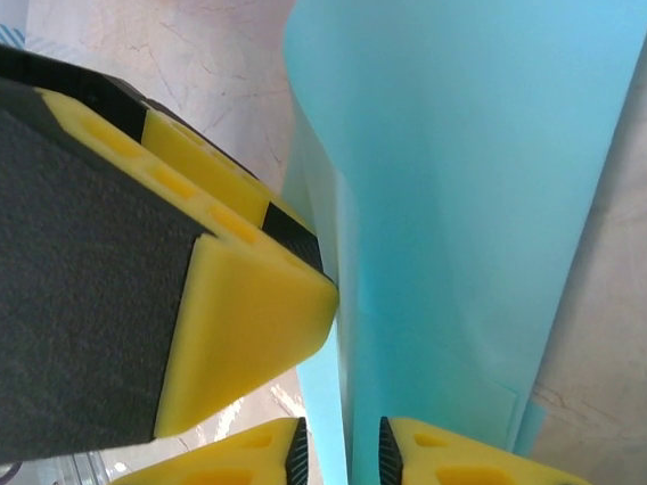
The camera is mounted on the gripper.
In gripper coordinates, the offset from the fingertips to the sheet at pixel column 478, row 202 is 2.9 centimetres to the right, 4.4 centimetres up and 2.5 centimetres forward.
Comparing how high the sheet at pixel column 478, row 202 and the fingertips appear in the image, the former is higher.
